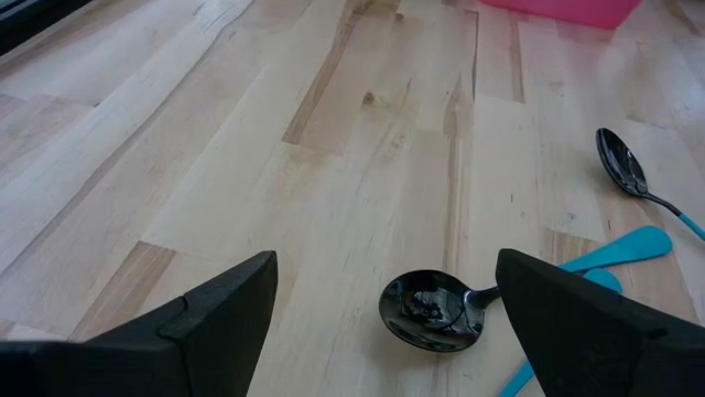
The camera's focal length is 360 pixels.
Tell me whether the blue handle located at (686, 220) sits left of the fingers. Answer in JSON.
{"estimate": false}
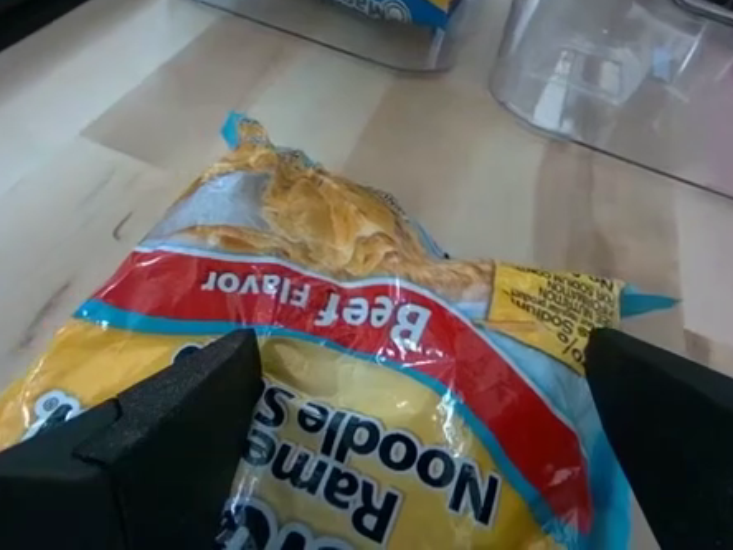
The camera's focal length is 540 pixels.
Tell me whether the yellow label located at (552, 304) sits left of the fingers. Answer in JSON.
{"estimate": false}
